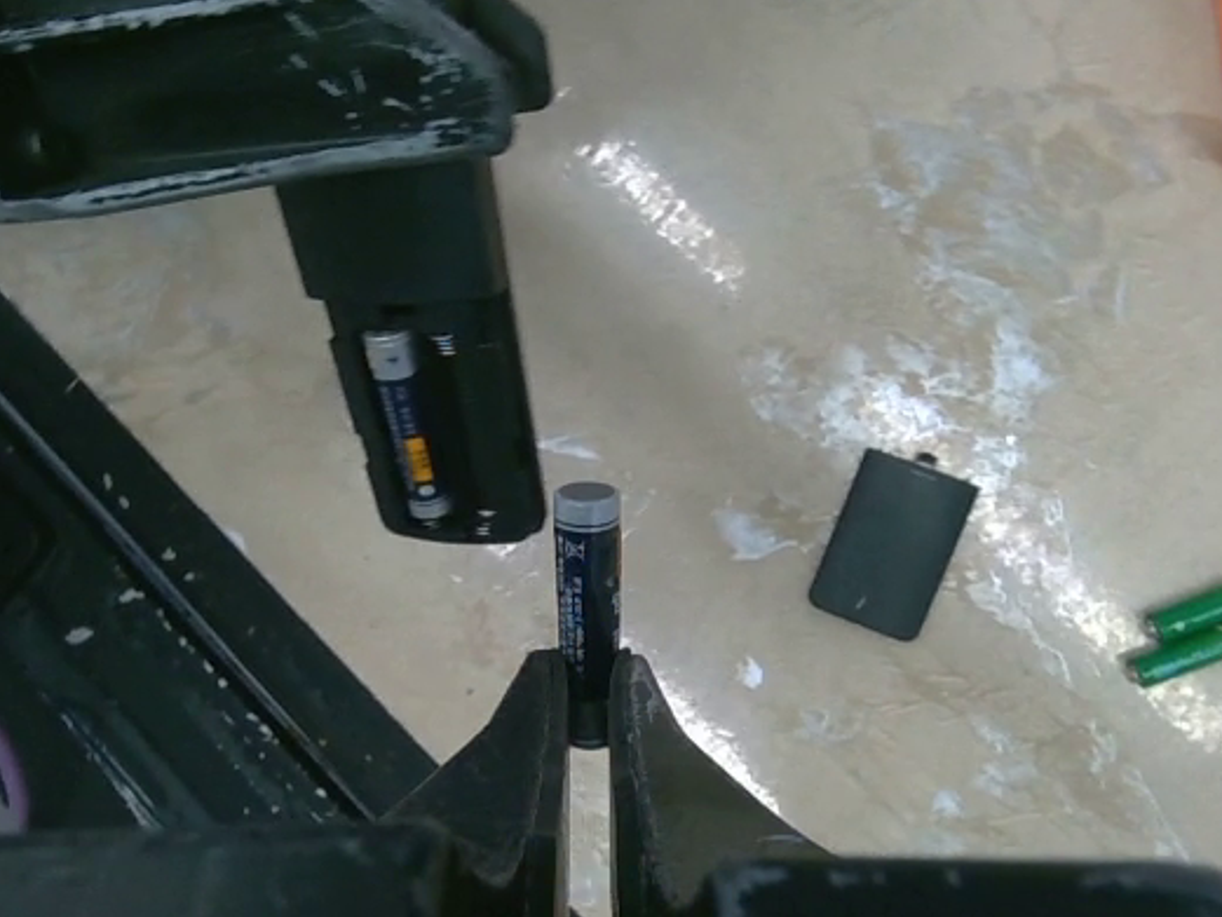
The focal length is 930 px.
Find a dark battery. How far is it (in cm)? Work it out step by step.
Pixel: (582, 573)
Edges: (587, 481), (587, 749)
Apparent size = 749 - 481 = 268 px
True size ≈ 3.8 cm
Distance = focal length × true size / apparent size = 930 × 3.8 / 268 = 13.2 cm
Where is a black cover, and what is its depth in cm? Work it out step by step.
Pixel: (892, 545)
Edges: (859, 626), (929, 454)
Apparent size = √((929 - 859)² + (626 - 454)²) = 186 px
True size ≈ 6.0 cm
Distance = focal length × true size / apparent size = 930 × 6.0 / 186 = 30.0 cm
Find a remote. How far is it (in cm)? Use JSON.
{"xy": [430, 291], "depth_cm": 16.1}
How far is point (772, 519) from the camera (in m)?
0.31
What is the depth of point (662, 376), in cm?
31.8
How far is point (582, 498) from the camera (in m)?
0.13
